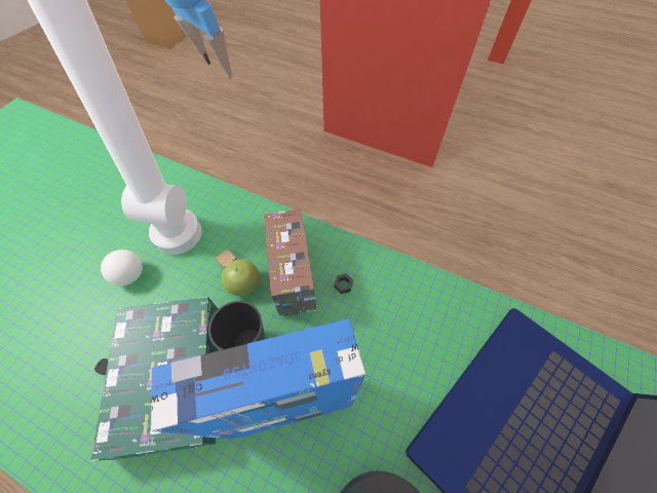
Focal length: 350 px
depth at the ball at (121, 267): 623 millimetres
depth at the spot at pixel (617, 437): 515 millimetres
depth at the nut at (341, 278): 660 millimetres
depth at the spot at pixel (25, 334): 624 millimetres
